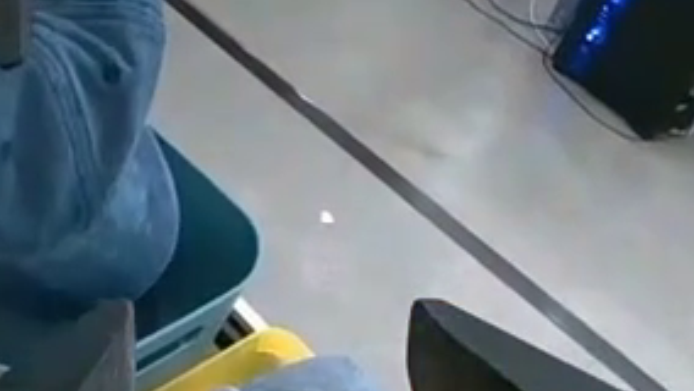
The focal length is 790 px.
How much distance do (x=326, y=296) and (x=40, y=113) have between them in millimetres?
1478

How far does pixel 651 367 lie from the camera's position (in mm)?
1946

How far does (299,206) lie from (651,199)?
43.95 inches

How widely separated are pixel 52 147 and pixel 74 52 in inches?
1.80

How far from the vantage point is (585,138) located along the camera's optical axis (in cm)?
266.6

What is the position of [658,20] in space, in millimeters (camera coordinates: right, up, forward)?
(964, 554, 2695)

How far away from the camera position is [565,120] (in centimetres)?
271.5

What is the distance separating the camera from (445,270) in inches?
78.20

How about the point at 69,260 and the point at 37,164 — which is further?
the point at 69,260

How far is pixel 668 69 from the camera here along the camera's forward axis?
8.836 ft

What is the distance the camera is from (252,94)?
91.23 inches

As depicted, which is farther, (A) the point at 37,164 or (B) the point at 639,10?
(B) the point at 639,10

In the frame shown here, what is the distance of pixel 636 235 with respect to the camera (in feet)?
7.65

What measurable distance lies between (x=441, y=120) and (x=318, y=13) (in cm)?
65.4

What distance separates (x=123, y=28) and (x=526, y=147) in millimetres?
2246

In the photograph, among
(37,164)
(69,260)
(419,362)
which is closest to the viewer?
(419,362)

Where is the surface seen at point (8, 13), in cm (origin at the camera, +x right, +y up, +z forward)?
(-15.2, 8.2, 33.5)

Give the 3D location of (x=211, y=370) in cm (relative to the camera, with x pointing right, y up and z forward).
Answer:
(-8.0, -10.2, 45.7)

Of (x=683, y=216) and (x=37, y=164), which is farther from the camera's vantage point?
(x=683, y=216)

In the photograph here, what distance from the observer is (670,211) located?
2480 millimetres

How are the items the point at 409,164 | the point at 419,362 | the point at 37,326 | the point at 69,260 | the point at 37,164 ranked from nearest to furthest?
the point at 419,362, the point at 37,164, the point at 69,260, the point at 37,326, the point at 409,164

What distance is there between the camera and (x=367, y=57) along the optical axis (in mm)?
2676

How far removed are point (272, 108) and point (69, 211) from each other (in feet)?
6.39
